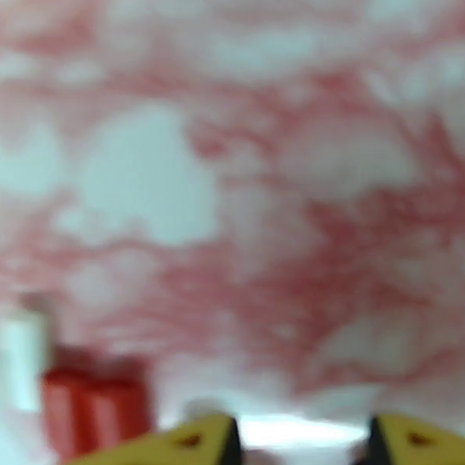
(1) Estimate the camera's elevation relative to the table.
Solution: The camera is at 134 mm.
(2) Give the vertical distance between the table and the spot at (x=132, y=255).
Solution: It's 0 mm up.
